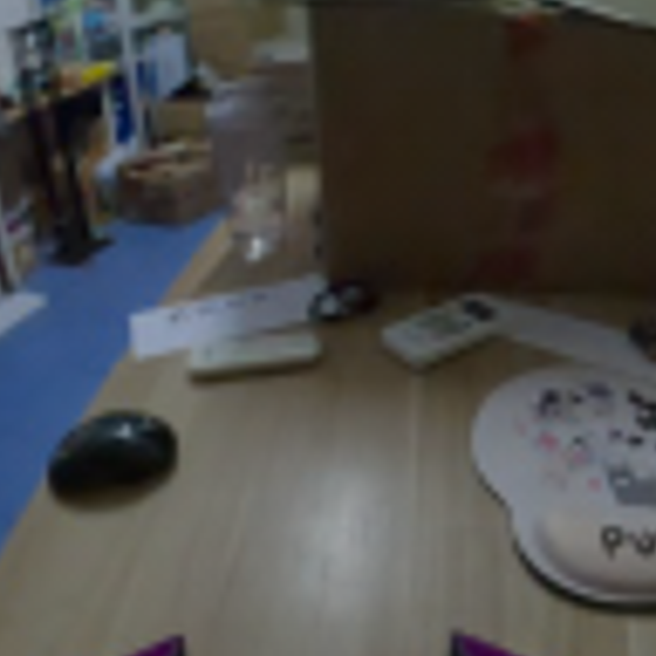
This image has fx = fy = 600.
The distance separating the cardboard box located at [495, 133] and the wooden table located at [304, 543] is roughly 419 mm.
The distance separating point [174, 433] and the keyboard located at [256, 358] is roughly 112 mm.
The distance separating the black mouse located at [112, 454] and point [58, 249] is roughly 2522 mm.
